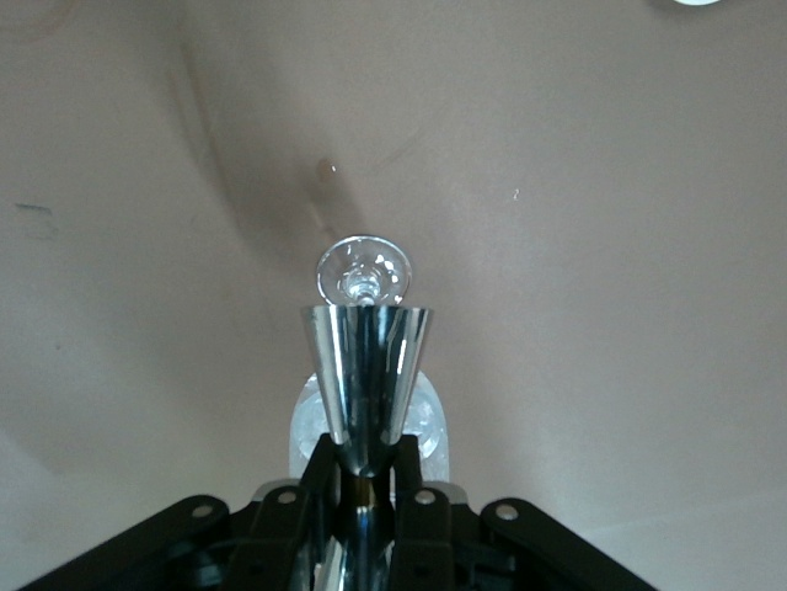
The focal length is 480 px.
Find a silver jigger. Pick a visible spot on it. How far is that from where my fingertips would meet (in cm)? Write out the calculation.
Where the fingertips would meet: at (367, 481), depth ≈ 16.4 cm
Silver jigger: at (364, 345), depth ≈ 13.1 cm
Forward = object depth − fingertip depth = 13.1 − 16.4 = -3.3 cm
Right of the fingertips ≈ 0.1 cm
Down from the fingertips ≈ -5.0 cm
Straight-line distance = √(forward² + right² + down²) = √((-3.3)² + 0.1² + (-5.0)²) = 6.0 cm
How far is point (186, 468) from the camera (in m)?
0.465
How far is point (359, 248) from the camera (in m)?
0.334
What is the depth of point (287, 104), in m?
0.276
